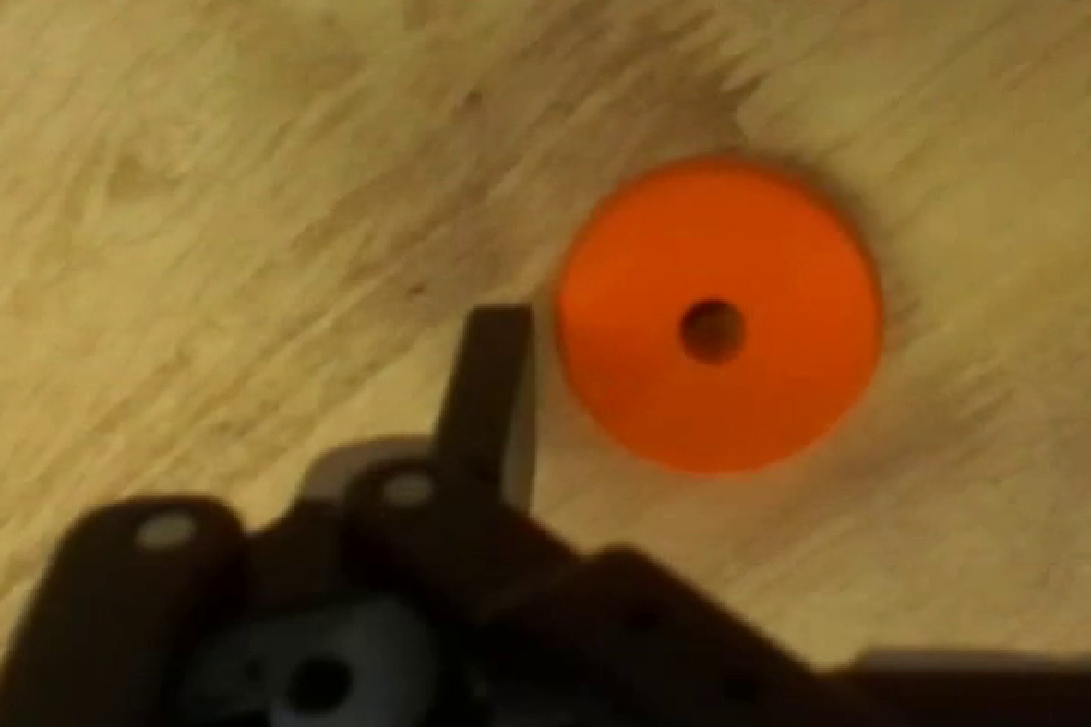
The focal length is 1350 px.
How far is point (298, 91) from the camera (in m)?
0.159
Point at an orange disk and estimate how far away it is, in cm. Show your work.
Position in the image: (719, 288)
Edge pixels: (602, 203), (828, 429)
Size in the image = sqrt((828 - 602)^2 + (429 - 203)^2) = 320 px
Actual size: about 3.7 cm
Depth = focal length * actual size / size in the image = 1350 * 3.7 / 320 = 15.6 cm
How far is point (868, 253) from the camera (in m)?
0.155
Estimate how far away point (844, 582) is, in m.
0.169
